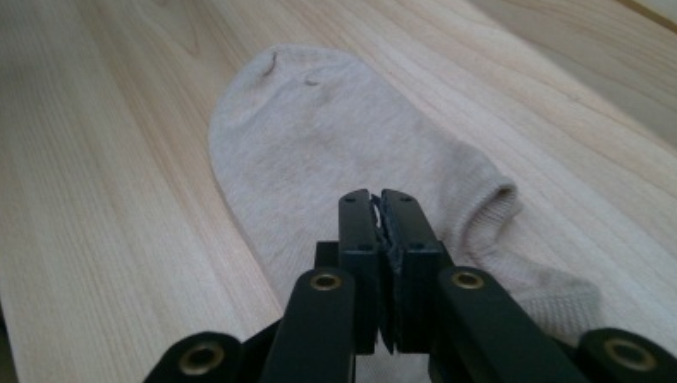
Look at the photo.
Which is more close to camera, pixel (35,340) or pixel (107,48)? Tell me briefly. Pixel (35,340) is in front.
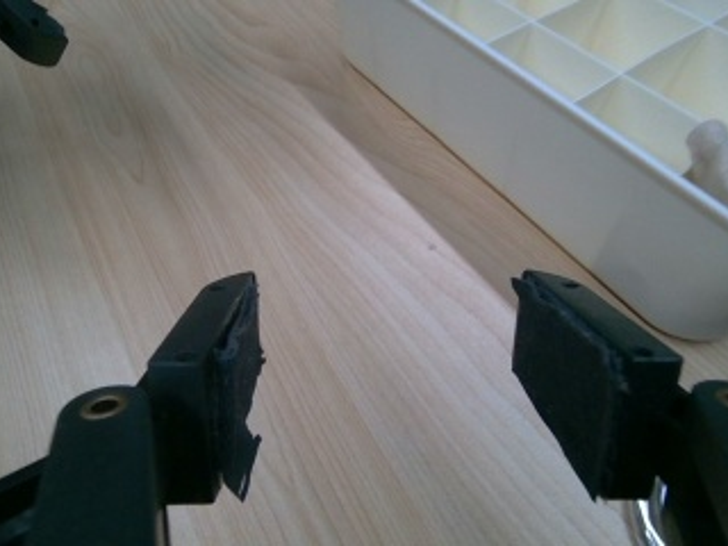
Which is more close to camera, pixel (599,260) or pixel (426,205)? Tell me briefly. Pixel (599,260) is in front.
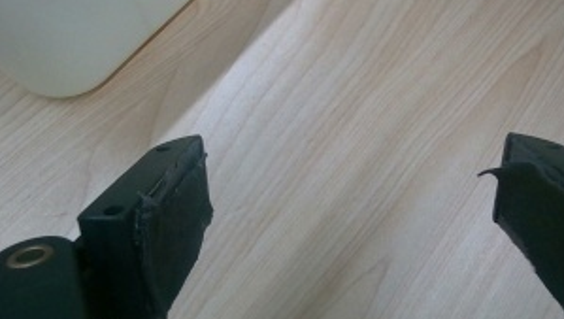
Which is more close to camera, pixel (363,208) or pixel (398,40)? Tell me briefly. Pixel (363,208) is in front.
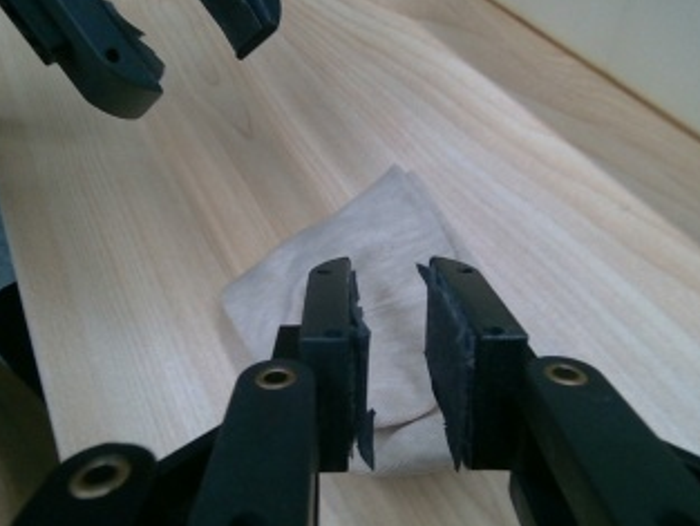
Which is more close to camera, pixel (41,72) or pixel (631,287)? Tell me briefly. Pixel (631,287) is in front.
